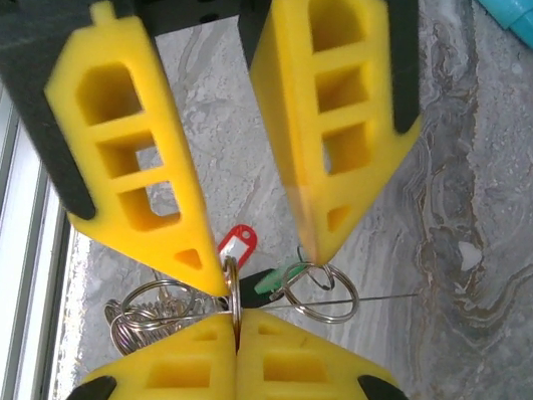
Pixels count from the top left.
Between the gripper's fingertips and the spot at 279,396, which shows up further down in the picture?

The spot at 279,396

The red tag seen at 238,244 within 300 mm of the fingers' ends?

Yes

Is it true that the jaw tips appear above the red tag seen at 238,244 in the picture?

No

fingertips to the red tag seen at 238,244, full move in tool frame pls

Right 4 mm, down 85 mm, forward 164 mm

